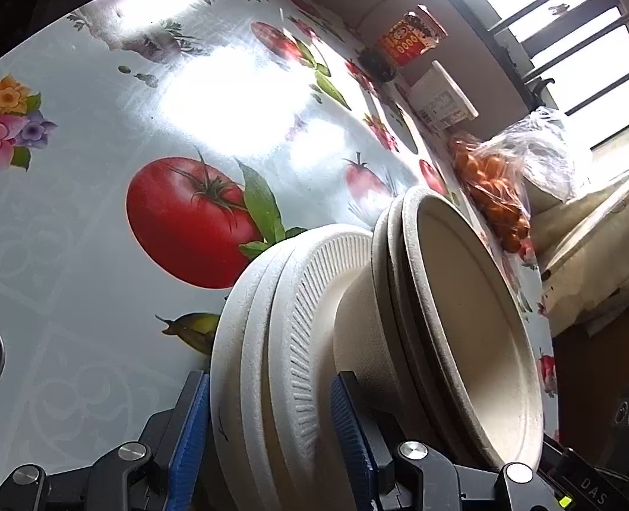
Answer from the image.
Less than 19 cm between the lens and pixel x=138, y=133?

yes

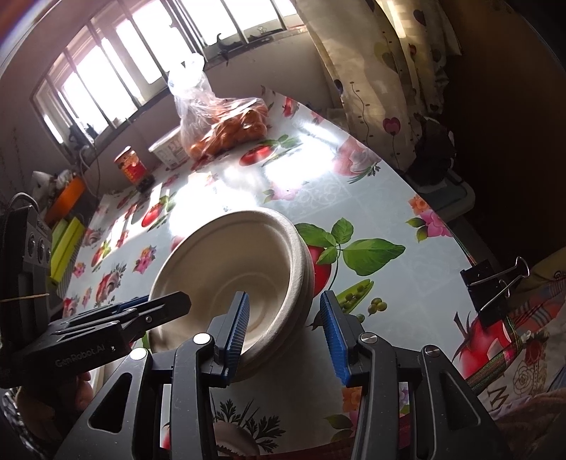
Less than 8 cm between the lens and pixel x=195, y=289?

no

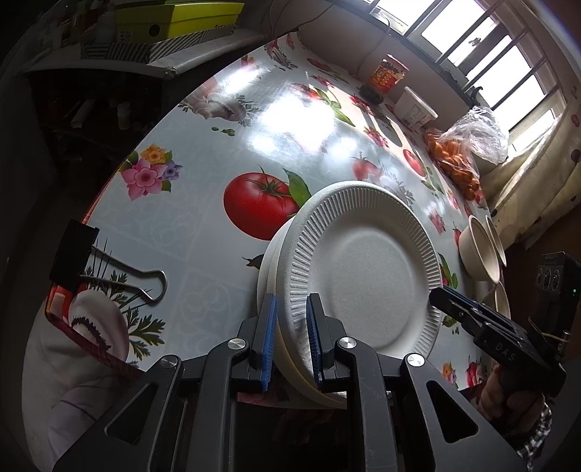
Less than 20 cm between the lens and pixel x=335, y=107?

no

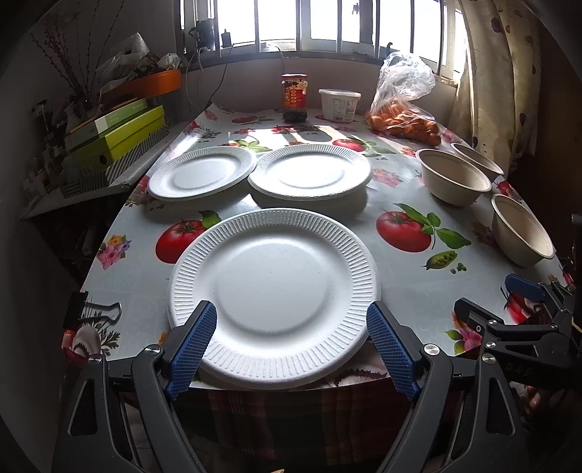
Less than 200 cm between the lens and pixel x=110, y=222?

yes

